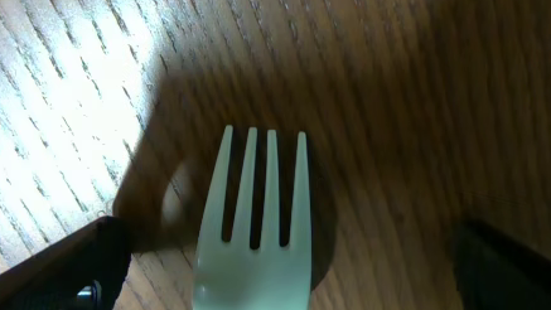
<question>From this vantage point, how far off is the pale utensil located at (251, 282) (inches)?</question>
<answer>3.4 inches</answer>
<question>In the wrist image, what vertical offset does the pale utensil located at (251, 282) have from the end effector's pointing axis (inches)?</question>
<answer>down 0.1 inches</answer>
